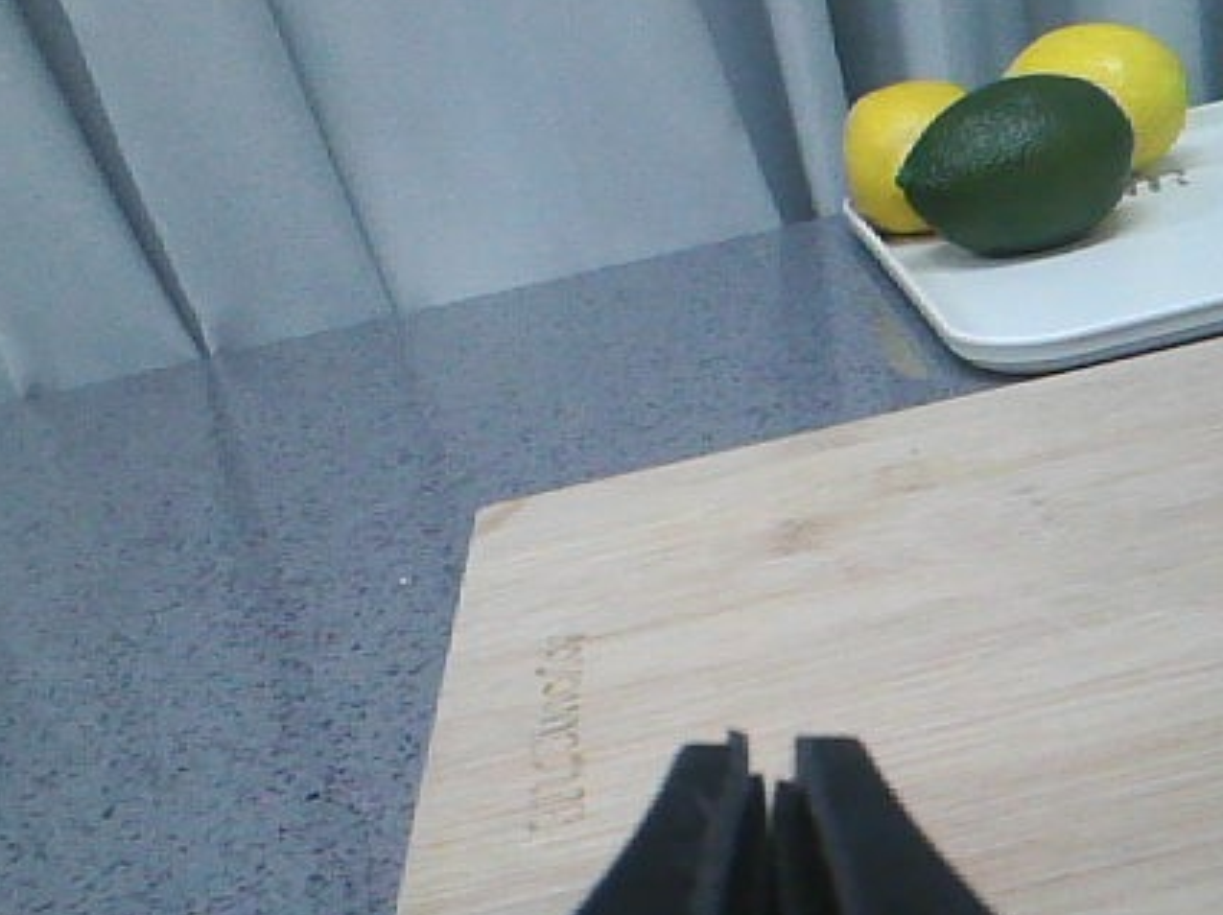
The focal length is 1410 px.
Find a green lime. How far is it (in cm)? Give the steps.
Position in the image: (1017, 165)
Edge pixels: (950, 236), (1098, 88)
Span in the image = √((1098 - 950)² + (236 - 88)²) = 209 px
Physical span ≈ 7.4 cm
Distance = focal length × physical span / span in the image = 1410 × 7.4 / 209 = 49.9 cm
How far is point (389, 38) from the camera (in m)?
0.623
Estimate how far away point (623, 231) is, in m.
0.670
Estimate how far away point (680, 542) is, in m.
0.331
